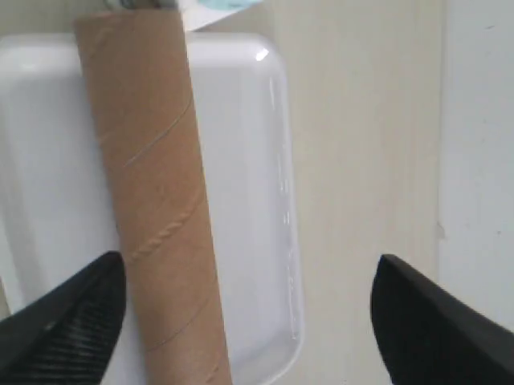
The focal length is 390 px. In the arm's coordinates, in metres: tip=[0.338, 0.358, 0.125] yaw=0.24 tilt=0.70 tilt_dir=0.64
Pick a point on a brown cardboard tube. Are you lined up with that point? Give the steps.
Brown cardboard tube: pixel (153, 177)
Going straight down, the gripper lands at: (137, 225)
Error right in the picture ≈ 0.007 m
Error up in the picture ≈ 0.023 m
Picture right, in the arm's axes = (cos(yaw), sin(yaw)) = (cos(0.24), sin(0.24)) = (0.971, 0.238)
Picture up, in the arm's axes = (-sin(yaw), cos(yaw)) = (-0.238, 0.971)
Move = error right × picture right + error up × picture up = 0.007 × (0.971, 0.238) + 0.023 × (-0.238, 0.971) = (0.001, 0.024) m
New position = tip + move = (0.338, 0.358) + (0.001, 0.024) = (0.339, 0.382) m
Distance to move = √(0.001² + 0.024²) = 0.024 m
Lined up (within 0.02 m)? 0.024 ≥ 0.02, so no
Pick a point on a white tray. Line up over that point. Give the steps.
White tray: pixel (250, 160)
Going straight down, the gripper lands at: (137, 225)
Error right in the picture ≈ 0.100 m
Error up in the picture ≈ 0.026 m
Picture right, in the arm's axes = (cos(yaw), sin(yaw)) = (cos(0.24), sin(0.24)) = (0.971, 0.238)
Picture up, in the arm's axes = (-sin(yaw), cos(yaw)) = (-0.238, 0.971)
Move = error right × picture right + error up × picture up = 0.100 × (0.971, 0.238) + 0.026 × (-0.238, 0.971) = (0.091, 0.049) m
New position = tip + move = (0.338, 0.358) + (0.091, 0.049) = (0.429, 0.407) m
Distance to move = √(0.091² + 0.049²) = 0.103 m
Lined up already (within 0.02 m)? 0.103 ≥ 0.02, so no
